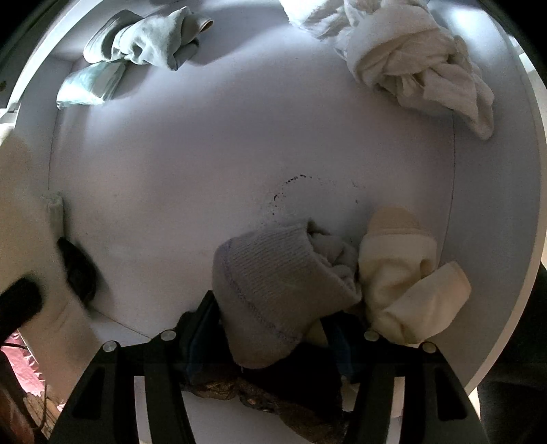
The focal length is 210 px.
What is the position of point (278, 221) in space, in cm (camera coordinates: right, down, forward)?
(0.5, -0.9, 12.7)

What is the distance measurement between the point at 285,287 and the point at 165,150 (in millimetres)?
124

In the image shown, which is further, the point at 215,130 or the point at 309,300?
the point at 215,130

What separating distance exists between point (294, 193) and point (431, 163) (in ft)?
0.326

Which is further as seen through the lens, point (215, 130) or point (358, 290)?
point (215, 130)

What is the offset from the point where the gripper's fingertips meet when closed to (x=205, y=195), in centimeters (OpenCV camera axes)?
(-4.3, -6.4, 0.1)

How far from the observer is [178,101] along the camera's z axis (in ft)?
0.401

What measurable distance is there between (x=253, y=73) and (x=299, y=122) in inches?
1.99

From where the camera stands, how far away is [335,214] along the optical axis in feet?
0.401

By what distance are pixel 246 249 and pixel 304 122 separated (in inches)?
3.34

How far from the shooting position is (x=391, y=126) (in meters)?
0.106

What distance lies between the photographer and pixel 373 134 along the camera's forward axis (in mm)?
109

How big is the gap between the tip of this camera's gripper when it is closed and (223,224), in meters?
0.054

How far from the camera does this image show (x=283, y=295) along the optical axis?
8.6 cm

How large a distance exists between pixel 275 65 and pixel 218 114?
0.053 metres

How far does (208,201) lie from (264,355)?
0.097 metres

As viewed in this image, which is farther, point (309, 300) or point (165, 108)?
point (165, 108)

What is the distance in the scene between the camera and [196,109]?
0.121m

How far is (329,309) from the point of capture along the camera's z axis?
85 millimetres

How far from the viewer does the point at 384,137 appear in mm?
108

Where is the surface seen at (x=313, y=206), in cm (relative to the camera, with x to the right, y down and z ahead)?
(2.6, -1.9, 12.3)

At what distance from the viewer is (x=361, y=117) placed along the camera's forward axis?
4.24 inches

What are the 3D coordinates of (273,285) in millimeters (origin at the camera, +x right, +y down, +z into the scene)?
(1, 20, 86)

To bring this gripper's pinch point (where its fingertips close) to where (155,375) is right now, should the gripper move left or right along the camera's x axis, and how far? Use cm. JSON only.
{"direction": "left", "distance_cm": 3.9}
